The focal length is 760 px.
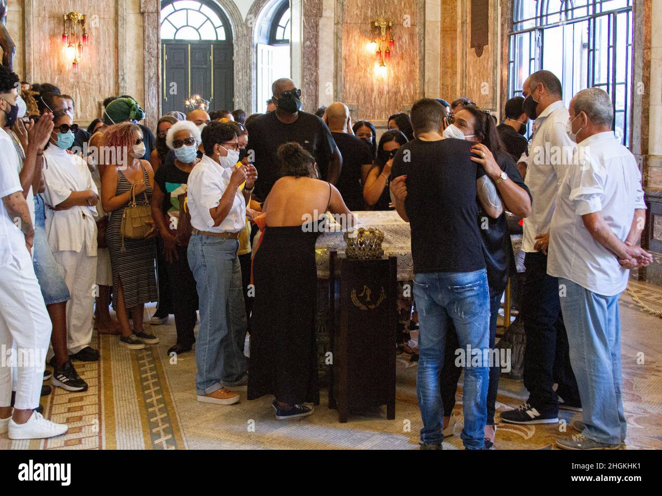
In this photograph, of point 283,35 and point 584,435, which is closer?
point 584,435

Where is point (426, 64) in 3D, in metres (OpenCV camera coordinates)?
(1.64, -3.17, 13.08)

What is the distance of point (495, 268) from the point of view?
389 centimetres

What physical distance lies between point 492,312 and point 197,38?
1597 cm

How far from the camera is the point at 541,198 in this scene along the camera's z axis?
14.6 ft

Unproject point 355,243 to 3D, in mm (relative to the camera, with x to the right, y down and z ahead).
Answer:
(145, -29, 4403)

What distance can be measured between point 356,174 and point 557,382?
102 inches

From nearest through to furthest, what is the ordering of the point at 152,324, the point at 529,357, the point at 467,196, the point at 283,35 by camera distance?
1. the point at 467,196
2. the point at 529,357
3. the point at 152,324
4. the point at 283,35

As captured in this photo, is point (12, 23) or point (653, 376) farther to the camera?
point (12, 23)

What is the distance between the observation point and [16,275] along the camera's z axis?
4017 mm

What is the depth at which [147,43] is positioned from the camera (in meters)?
12.7

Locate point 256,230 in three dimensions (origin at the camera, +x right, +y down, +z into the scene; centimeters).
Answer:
(-60, -14, 607)

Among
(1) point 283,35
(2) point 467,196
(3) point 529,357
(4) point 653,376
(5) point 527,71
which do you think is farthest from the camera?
(1) point 283,35

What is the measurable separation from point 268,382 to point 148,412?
758 millimetres

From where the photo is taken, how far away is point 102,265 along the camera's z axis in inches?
244

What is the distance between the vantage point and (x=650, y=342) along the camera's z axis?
243 inches

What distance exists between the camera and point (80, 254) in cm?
563

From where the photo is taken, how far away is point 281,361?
14.7 ft

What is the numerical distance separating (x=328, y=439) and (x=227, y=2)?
15633 millimetres

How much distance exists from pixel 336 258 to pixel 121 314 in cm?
242

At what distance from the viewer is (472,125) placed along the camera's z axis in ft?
12.7

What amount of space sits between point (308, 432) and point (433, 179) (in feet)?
5.55

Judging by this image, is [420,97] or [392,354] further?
[420,97]
